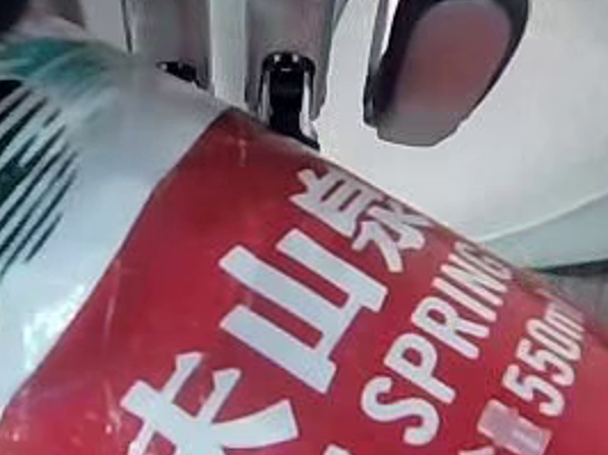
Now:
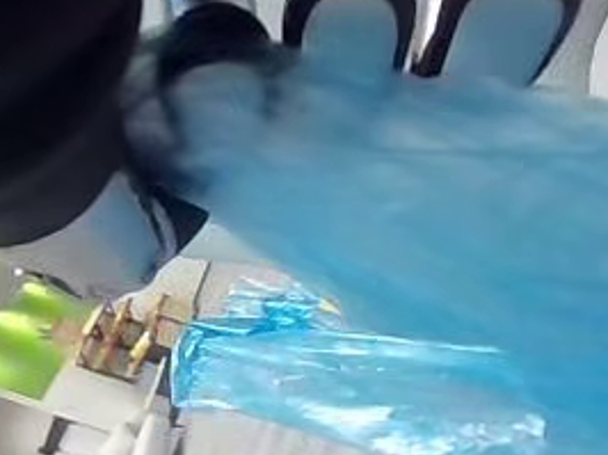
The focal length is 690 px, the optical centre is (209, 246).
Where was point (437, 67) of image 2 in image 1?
moved
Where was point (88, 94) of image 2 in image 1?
on the gripper
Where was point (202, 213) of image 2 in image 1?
moved
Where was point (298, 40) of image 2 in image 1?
moved
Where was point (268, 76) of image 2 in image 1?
moved
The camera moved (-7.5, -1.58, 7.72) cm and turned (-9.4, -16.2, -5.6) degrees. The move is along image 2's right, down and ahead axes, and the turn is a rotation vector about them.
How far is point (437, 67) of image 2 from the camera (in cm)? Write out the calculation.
Match in image 1: it moved, so can't triangulate
Estimated depth ~ 8.6 cm
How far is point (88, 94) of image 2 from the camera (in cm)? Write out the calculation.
Match in image 1: it moves with the camera, so can't triangulate
Estimated depth ~ 6.3 cm
